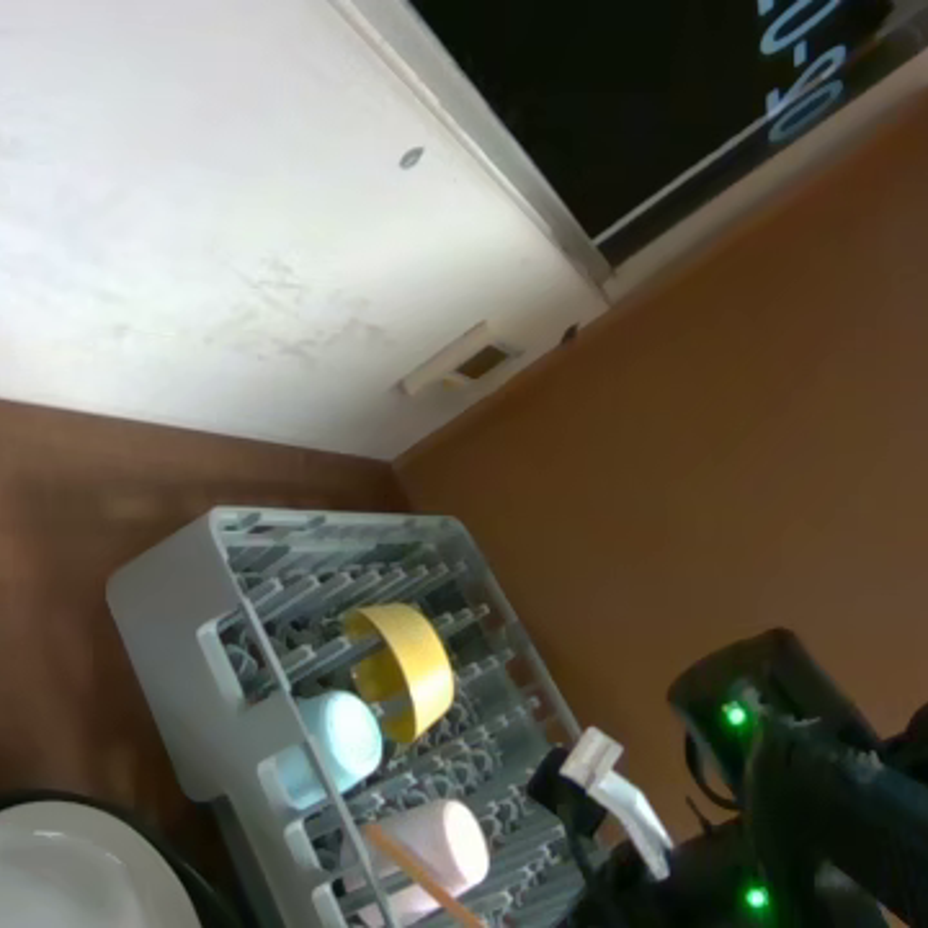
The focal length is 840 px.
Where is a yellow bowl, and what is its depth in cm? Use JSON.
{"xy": [406, 674], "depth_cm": 65.1}
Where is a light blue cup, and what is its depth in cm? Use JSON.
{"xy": [336, 717], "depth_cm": 54.4}
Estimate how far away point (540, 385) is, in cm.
111.4
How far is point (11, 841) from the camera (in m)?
0.423
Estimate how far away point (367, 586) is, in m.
0.755
